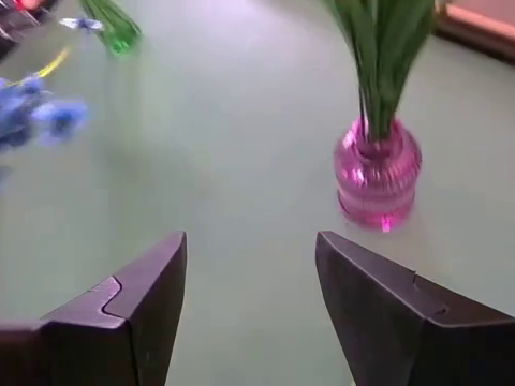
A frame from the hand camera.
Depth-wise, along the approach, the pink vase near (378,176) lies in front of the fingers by 5 in.
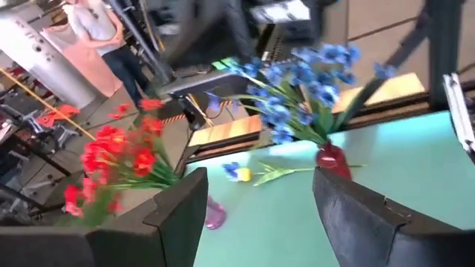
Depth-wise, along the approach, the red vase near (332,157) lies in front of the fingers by 13 in.
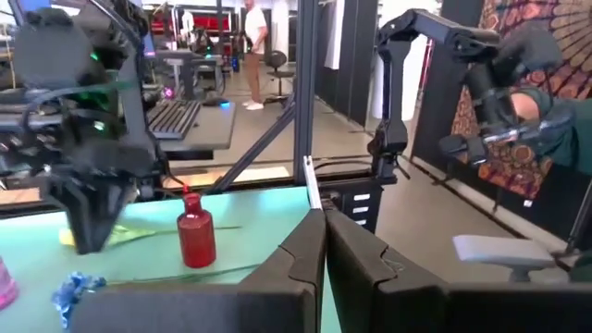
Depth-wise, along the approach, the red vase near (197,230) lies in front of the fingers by 13 in.
